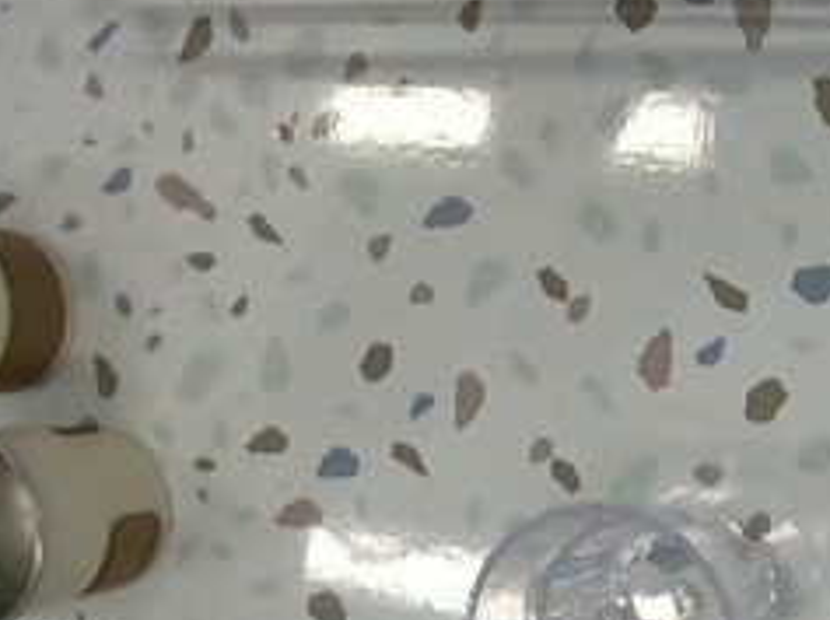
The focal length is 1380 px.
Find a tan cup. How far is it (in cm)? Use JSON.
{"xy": [36, 495], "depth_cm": 48.2}
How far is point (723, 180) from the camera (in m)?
0.45
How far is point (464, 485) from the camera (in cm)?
50.4
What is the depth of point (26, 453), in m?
0.49
